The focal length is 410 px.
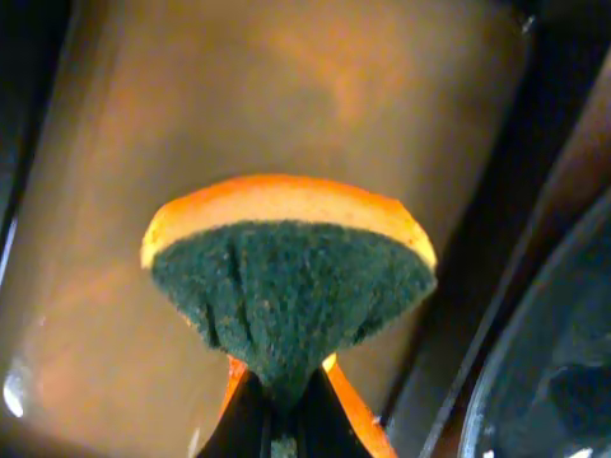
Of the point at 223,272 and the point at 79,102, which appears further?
the point at 79,102

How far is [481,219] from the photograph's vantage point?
17.2 cm

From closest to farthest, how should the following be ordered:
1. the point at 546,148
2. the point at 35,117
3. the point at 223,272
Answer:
the point at 223,272 → the point at 546,148 → the point at 35,117

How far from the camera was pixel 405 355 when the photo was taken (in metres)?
0.186

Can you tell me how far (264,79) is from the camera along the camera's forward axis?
0.173 metres

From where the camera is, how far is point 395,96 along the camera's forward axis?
17.3cm

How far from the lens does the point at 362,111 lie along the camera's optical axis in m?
0.174

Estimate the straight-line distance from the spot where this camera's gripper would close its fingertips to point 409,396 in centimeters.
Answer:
11.1

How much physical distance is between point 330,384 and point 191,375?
0.431 feet

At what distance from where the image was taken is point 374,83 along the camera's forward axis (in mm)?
173

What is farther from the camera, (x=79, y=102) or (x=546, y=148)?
(x=79, y=102)

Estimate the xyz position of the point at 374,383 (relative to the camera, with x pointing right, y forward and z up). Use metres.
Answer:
(0.031, 0.188, -0.070)

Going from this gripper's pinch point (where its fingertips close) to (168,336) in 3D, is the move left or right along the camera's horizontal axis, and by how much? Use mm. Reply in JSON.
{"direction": "left", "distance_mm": 58}

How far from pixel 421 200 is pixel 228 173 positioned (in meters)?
0.084

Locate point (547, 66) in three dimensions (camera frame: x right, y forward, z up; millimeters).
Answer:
(90, 155, 60)

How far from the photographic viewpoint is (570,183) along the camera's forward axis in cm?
17.6

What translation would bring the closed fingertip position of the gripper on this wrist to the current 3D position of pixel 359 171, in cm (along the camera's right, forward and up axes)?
(2.8, 8.2, 5.9)

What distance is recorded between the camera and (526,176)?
5.96 inches

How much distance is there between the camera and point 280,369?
7.6cm

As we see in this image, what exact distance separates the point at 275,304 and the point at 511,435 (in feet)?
0.561

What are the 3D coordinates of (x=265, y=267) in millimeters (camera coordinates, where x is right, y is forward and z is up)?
(-7, 69, -7)

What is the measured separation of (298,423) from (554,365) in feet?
0.541

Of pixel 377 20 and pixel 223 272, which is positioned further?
pixel 377 20

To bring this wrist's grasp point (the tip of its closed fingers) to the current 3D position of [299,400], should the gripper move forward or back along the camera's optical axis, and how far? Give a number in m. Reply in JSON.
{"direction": "back", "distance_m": 0.022}

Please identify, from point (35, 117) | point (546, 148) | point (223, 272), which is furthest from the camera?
point (35, 117)

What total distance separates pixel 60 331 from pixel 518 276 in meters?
0.208
